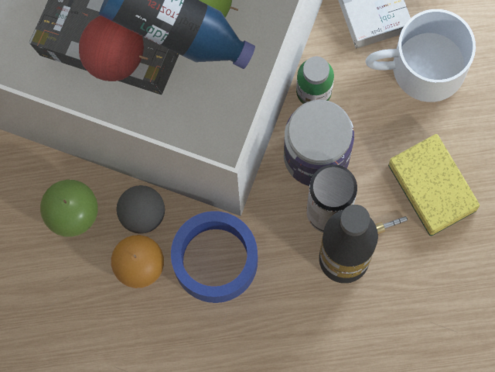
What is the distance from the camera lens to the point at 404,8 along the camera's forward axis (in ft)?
5.97

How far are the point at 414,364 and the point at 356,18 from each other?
417 mm

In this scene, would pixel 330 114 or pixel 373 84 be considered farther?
pixel 373 84

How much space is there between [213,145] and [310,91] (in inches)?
5.43

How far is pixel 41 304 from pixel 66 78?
0.907ft

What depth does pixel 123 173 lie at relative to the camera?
5.926ft

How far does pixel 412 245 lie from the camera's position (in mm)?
1786

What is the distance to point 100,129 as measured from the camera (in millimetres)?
1619

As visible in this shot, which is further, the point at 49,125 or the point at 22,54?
the point at 22,54

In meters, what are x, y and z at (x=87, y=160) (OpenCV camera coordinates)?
(-0.192, -0.031, 1.810)

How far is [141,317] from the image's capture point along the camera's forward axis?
1.77 meters

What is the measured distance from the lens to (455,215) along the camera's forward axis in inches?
69.51

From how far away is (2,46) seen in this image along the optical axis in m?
1.84

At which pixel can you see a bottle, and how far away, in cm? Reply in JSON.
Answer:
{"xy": [315, 80], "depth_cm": 174.1}

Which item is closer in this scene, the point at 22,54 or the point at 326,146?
the point at 326,146

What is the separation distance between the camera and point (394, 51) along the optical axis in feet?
5.79

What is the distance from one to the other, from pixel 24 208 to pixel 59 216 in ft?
0.26

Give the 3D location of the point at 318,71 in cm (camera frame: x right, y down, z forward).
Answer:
(8.2, -13.2, 174.3)
